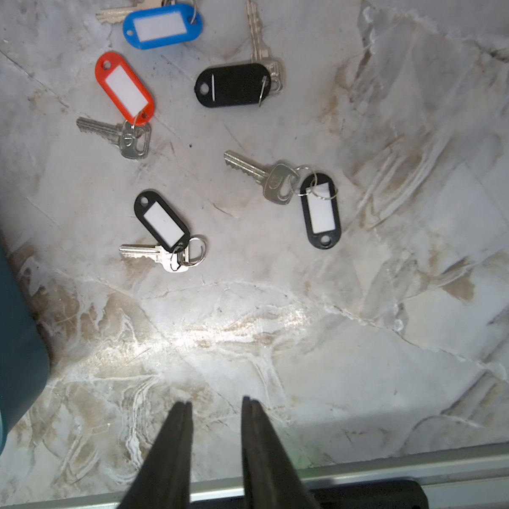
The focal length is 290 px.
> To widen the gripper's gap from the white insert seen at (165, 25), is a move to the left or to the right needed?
right
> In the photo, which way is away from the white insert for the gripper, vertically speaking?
down
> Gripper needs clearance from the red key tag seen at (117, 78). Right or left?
right
